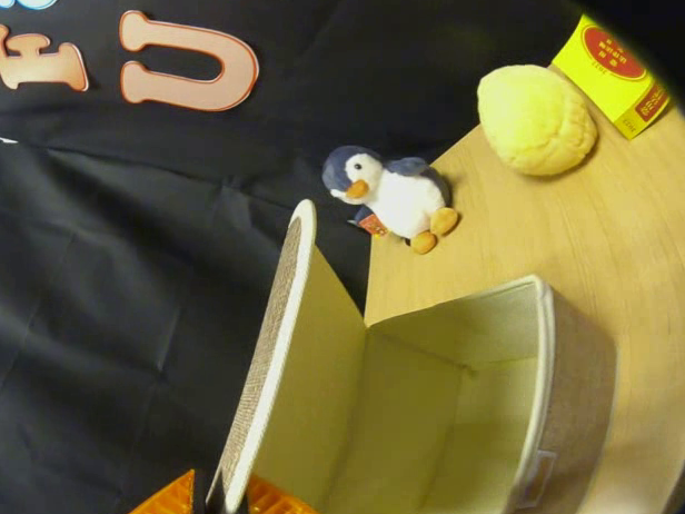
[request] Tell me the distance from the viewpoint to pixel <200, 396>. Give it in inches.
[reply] Approx. 28.4 in
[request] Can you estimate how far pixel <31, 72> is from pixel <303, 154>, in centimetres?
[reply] Approx. 74.7 cm
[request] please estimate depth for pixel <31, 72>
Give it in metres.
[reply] Approx. 0.564 m
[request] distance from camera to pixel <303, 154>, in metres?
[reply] Approx. 0.867 m
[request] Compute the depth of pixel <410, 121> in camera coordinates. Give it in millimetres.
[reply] Approx. 709 mm
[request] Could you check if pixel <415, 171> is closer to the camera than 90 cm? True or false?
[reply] True
